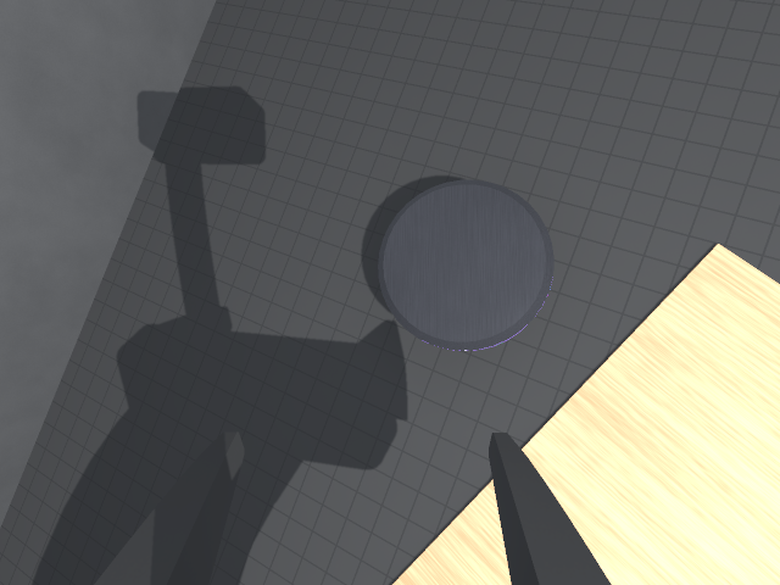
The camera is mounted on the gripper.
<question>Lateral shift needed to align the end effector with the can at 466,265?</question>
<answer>right 1.7 inches</answer>
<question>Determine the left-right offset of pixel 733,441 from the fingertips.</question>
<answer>right 6.4 inches</answer>
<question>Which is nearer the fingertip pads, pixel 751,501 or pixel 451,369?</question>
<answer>pixel 451,369</answer>
